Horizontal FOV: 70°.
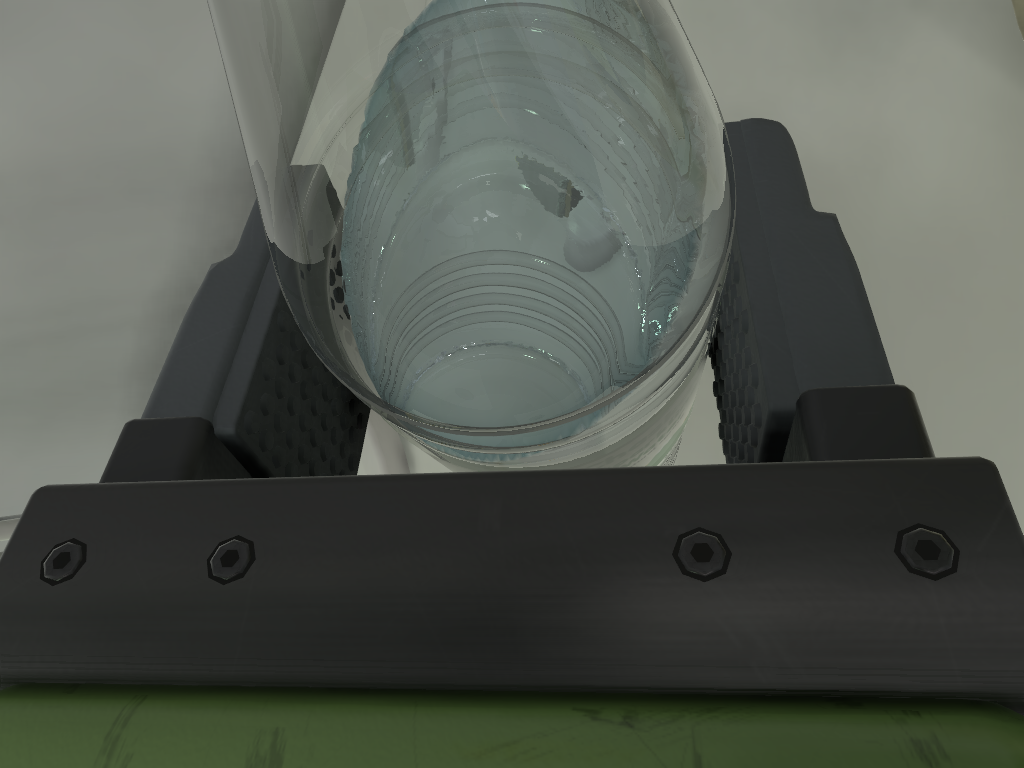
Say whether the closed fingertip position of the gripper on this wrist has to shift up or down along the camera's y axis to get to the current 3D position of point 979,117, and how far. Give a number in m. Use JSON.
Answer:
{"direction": "up", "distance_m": 0.037}

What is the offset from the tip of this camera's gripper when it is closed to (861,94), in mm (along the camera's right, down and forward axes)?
(87, -48, 60)

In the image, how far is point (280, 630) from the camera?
0.064 metres

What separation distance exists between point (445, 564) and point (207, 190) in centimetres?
33.4

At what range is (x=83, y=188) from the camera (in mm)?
308

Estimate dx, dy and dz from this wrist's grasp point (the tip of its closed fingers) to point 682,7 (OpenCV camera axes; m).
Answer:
(0.047, -0.084, 0.086)

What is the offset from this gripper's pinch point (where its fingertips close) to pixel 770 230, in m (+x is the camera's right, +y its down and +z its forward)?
(0.030, 0.007, -0.036)

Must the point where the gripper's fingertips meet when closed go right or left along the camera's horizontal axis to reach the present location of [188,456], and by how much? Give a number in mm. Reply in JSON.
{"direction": "left", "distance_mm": 40}

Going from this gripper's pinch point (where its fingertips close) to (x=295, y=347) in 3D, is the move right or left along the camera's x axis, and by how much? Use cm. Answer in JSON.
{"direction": "left", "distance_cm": 3.4}

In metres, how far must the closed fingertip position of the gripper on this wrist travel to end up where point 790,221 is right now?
0.049

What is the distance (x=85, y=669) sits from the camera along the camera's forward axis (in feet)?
0.212

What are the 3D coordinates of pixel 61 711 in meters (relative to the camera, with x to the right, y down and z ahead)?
(-0.039, 0.028, 0.063)

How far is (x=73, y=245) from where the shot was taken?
0.324 m

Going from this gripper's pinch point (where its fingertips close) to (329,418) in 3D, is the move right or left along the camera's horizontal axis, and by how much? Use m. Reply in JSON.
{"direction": "left", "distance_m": 0.031}

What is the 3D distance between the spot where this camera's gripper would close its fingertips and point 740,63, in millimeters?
118

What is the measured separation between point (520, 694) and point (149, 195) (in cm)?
33.5

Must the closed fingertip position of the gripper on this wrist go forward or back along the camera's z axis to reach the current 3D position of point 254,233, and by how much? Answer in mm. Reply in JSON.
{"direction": "back", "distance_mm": 20}

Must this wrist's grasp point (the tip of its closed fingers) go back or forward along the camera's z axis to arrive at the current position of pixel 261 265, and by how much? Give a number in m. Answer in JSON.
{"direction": "back", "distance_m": 0.024}

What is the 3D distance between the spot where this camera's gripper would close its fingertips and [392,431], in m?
0.217
